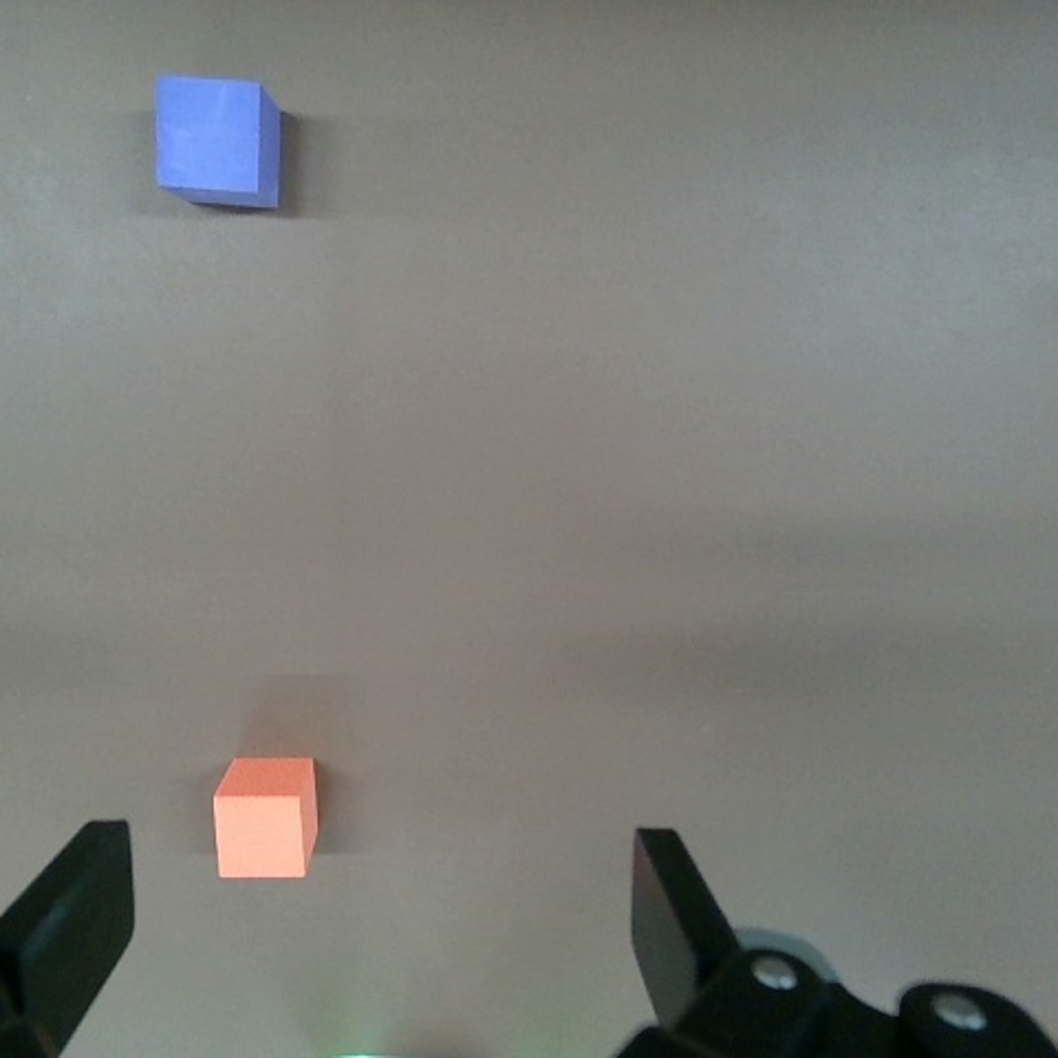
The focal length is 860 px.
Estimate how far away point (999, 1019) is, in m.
0.09
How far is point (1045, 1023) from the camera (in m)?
0.69
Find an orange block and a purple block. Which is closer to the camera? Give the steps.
Orange block: pixel (265, 814), depth ~ 58.9 cm
Purple block: pixel (219, 144), depth ~ 49.1 cm
Comparison: 49.1 < 58.9
Closer: purple block
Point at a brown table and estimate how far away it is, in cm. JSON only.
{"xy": [728, 441], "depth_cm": 58.6}
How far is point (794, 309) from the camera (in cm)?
56.7
